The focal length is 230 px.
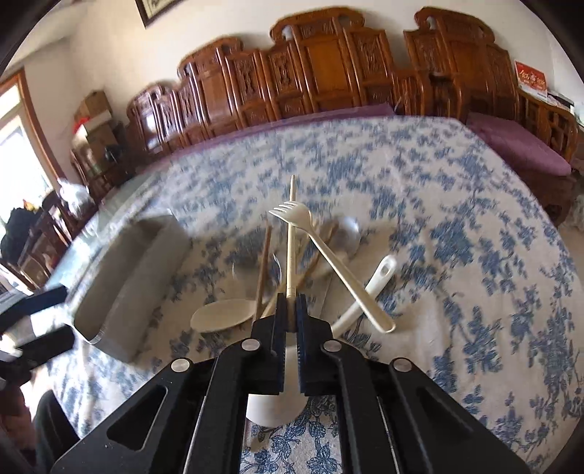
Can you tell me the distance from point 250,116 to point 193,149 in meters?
0.44

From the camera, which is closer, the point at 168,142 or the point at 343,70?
the point at 343,70

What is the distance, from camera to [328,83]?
0.95 meters

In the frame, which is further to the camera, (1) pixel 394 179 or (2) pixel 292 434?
(1) pixel 394 179

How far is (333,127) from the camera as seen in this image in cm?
50.1

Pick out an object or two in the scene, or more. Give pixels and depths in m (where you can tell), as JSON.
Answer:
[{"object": "cream plastic fork", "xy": [328, 255], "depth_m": 0.167}, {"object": "metal spoon", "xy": [347, 233]}]

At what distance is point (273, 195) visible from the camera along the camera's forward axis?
1.095 ft

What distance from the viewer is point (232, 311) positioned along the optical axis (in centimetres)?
20.8

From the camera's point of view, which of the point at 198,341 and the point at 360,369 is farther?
the point at 198,341

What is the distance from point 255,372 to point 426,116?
75.0cm

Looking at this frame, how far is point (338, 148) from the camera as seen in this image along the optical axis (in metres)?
0.40

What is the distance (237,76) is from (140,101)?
3.108 feet

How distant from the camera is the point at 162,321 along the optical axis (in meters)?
0.22

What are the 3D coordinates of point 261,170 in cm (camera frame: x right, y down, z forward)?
(-5.6, -14.6, 41.4)

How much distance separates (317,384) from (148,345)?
0.23 m

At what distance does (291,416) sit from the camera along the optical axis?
0.12 meters

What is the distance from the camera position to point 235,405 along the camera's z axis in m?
0.05

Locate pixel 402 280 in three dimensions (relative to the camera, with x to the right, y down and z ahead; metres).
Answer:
(0.100, 0.030, 0.181)
